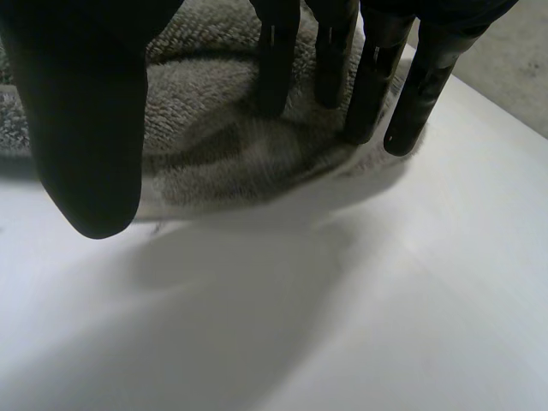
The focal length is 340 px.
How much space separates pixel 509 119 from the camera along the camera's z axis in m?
0.554

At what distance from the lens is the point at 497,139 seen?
1.581ft

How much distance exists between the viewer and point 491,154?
44.6 centimetres

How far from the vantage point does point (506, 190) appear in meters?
0.406

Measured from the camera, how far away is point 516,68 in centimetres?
57.2

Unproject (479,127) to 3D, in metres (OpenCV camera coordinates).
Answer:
(0.303, -0.110, 0.486)

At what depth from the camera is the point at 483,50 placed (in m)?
0.596

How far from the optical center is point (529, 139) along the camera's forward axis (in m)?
0.525

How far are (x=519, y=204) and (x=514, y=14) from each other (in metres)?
0.368

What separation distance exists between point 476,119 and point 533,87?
6.37 inches

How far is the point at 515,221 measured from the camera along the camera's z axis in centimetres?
37.5

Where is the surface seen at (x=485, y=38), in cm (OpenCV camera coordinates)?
(37.9, -29.1, 58.9)

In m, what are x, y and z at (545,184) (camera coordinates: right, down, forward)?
(0.368, -0.024, 0.448)

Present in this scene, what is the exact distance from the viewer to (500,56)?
0.582m
